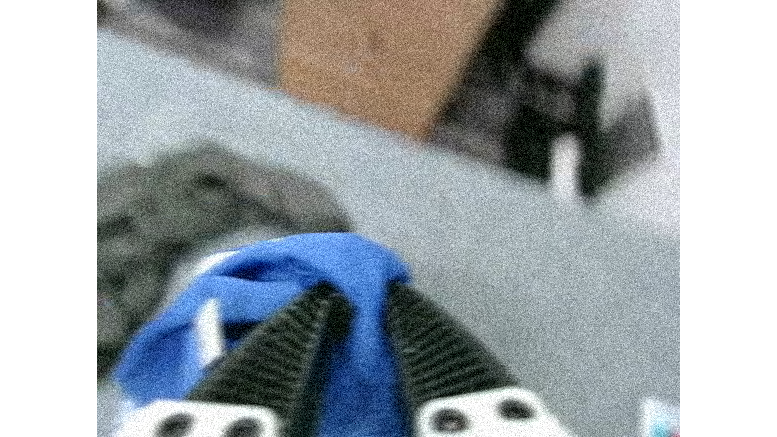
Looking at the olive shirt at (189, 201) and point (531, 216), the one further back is point (531, 216).
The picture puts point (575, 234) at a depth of 46.5 cm.
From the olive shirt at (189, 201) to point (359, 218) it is 16.2 cm.
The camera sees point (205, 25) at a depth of 141.3 cm.
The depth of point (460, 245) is 43.4 cm.
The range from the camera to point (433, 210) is 44.9 cm.
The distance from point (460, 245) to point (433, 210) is 4.8 cm.
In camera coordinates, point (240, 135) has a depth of 45.5 cm.
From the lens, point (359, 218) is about 43.0 cm away.
